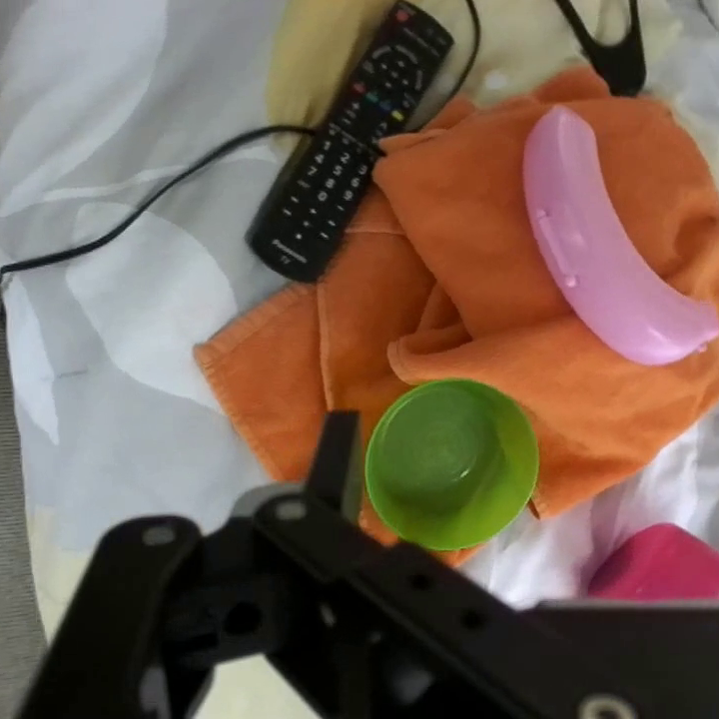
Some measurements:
How far away does the green bowl sit from the point where this was shot in inches? approximately 21 in
Determine whether the green bowl is narrower than 2 in. Reply YES or NO. NO
